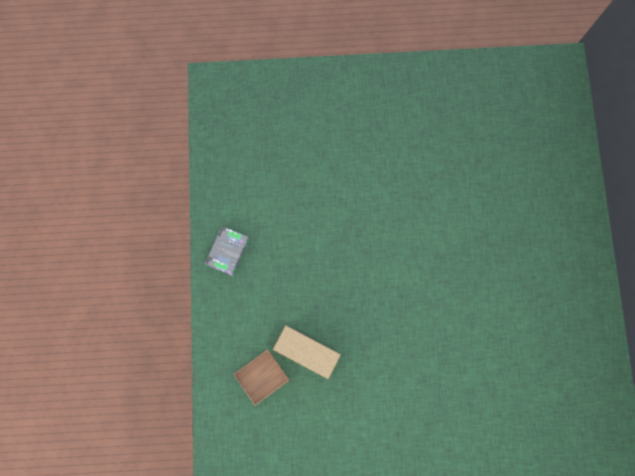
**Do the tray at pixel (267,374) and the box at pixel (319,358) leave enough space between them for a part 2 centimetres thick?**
No.

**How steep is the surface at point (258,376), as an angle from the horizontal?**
0°.

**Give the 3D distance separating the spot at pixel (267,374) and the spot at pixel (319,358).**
10 centimetres.

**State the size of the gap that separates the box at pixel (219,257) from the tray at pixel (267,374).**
14 centimetres.

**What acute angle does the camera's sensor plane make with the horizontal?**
11°.

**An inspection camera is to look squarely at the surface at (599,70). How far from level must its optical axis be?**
0°.

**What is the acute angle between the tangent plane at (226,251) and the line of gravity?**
90°.

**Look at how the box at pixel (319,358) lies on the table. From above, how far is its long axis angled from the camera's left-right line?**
28°.

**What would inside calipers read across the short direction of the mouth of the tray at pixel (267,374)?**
6 centimetres.

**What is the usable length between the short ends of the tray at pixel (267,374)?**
6 centimetres.

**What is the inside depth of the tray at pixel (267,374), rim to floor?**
1 centimetre.

